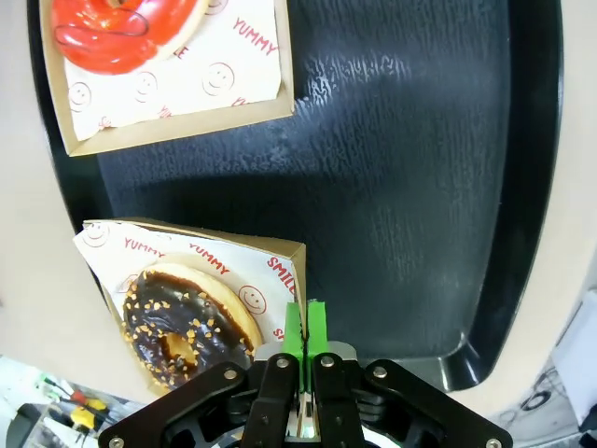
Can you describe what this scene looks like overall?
A black tray sits on a pale surface, with two open cardboard boxes along its left side, each lined with printed paper and holding a donut. A black gripper with green fingertips reaches in from the bottom edge, and some clutter shows in the lower corners.

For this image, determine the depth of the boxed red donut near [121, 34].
120 mm

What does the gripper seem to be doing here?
It seems to be gripping or moving one of the donut boxes on the tray.

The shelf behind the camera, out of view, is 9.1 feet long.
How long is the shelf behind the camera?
9.1 feet

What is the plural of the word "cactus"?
Cacti or cactuses

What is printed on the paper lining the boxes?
It has smiley faces and words such as "YUMMY" in red.

